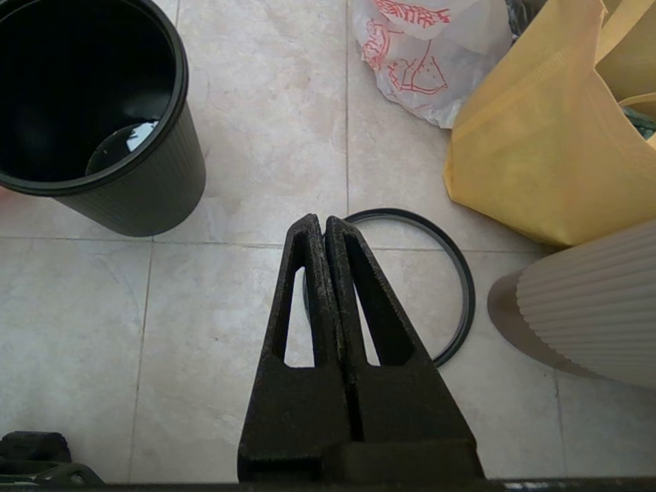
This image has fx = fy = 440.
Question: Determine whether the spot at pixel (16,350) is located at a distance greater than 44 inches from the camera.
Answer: no

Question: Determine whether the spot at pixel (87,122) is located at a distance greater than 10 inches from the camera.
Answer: yes

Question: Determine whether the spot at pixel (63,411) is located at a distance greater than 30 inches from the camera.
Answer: no

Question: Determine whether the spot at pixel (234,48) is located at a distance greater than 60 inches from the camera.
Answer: no

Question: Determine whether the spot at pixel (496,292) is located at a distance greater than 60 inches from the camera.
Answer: no

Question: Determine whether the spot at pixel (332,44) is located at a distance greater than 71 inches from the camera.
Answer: no

